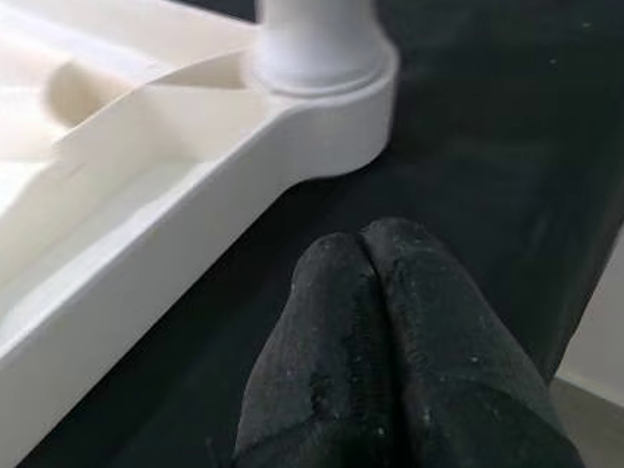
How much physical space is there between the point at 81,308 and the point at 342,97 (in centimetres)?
10.3

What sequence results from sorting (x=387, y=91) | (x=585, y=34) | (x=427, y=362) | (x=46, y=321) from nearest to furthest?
(x=427, y=362) < (x=46, y=321) < (x=387, y=91) < (x=585, y=34)

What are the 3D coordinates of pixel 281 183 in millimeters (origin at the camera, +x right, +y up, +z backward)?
(-10, 18, -205)

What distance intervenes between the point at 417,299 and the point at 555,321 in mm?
117

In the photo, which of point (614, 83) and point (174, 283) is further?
point (614, 83)

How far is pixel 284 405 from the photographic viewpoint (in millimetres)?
64

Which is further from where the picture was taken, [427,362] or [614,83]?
[614,83]

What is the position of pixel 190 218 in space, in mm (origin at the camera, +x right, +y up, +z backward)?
(-35, 5, -172)

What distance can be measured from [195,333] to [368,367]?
0.114 m

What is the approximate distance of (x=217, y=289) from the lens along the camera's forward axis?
18.4 cm

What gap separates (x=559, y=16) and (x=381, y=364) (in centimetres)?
26.8

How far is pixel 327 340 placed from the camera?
6.8 centimetres

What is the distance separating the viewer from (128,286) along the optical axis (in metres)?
0.160

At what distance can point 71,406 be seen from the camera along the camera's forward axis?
6.29 inches

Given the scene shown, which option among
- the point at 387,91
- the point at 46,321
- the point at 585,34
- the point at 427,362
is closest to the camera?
the point at 427,362

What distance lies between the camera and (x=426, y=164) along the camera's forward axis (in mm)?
213

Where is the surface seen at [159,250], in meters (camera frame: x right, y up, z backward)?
(-0.041, -0.004, -0.166)

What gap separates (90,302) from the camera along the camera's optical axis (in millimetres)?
150

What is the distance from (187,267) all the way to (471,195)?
9.7 centimetres

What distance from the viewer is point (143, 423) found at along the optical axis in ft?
0.504

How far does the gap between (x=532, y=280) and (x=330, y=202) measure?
0.068 m

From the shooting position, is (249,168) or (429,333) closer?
(429,333)

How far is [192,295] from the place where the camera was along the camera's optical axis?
184 mm
